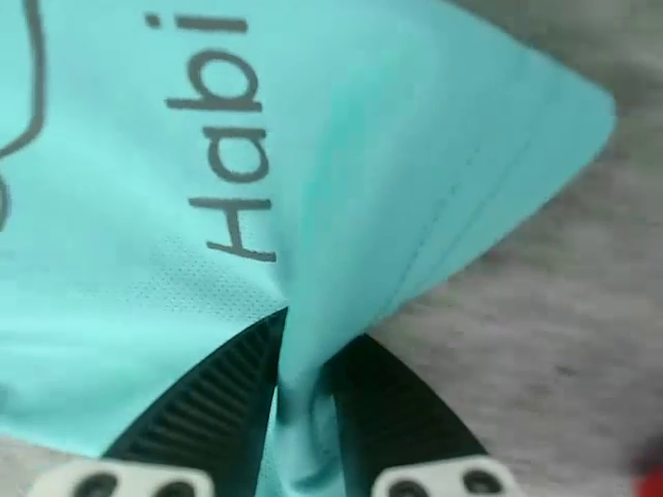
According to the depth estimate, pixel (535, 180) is 4 inches from the camera.
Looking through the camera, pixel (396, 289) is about 5 inches away.
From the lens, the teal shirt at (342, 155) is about 4 inches away.
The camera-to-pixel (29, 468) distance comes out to 8 inches.
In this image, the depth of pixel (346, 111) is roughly 4 inches.
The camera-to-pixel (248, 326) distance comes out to 5 inches.
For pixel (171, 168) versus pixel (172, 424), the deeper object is pixel (171, 168).
